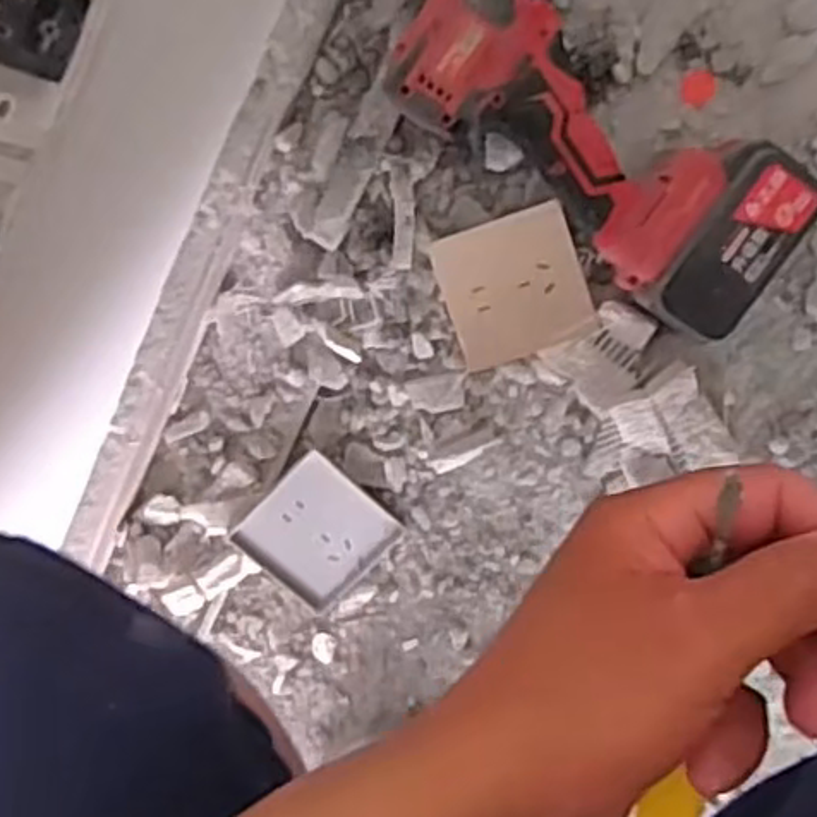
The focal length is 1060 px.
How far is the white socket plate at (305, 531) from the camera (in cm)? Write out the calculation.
Edges: (273, 486), (368, 571)
Real span ≈ 8.5 cm
Span in pixels = √((368 − 273)² + (571 − 486)²) = 127 px
Depth = focal length × real span ÷ span in pixels = 1060 × 8.5 ÷ 127 = 70.9 cm
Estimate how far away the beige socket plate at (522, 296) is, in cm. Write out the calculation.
Edges: (447, 313), (581, 267)
Real span ≈ 8.9 cm
Span in pixels = √((581 − 447)² + (313 − 267)²) = 142 px
Depth = focal length × real span ÷ span in pixels = 1060 × 8.9 ÷ 142 = 66.4 cm
